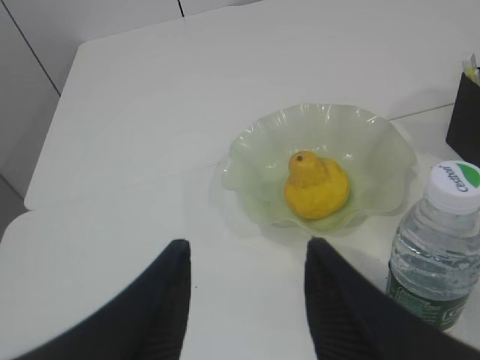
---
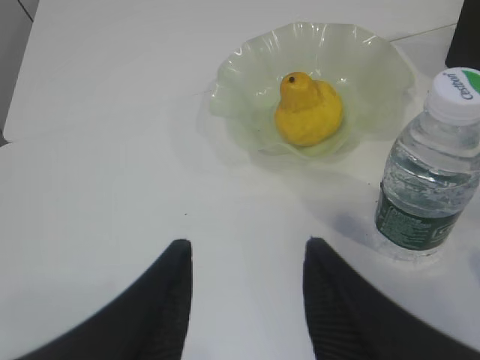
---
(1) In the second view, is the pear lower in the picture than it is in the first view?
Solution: no
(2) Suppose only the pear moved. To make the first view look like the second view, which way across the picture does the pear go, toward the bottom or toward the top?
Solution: toward the top
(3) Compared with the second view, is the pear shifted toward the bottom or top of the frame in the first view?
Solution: bottom
